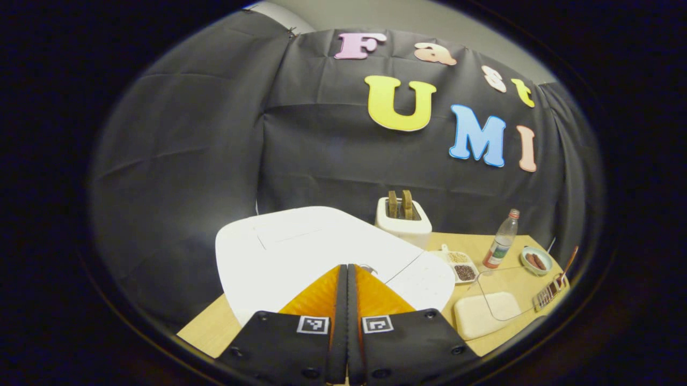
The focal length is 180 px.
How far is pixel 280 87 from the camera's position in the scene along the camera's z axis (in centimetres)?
77.3

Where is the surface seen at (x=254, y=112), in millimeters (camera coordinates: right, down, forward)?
(-496, -515, 740)

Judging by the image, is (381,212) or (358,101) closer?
(381,212)

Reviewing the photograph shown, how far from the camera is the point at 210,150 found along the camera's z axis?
0.565m

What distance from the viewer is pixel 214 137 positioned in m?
0.566

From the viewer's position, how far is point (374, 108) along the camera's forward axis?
0.692 meters

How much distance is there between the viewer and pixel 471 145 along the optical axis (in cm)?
62.1

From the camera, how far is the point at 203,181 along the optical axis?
0.564m

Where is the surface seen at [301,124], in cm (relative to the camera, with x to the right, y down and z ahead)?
(-22.0, -41.2, 78.8)

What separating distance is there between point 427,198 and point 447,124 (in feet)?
1.371

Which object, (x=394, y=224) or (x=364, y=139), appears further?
(x=364, y=139)

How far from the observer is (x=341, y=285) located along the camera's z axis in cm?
10.5

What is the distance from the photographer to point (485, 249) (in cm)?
49.2

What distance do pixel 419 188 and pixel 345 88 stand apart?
66.6 cm

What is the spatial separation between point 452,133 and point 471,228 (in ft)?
1.793

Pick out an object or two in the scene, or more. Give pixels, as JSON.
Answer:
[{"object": "closed white rice cooker", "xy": [300, 252]}]

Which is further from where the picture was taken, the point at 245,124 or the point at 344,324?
the point at 245,124

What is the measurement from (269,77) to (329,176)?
0.800 m
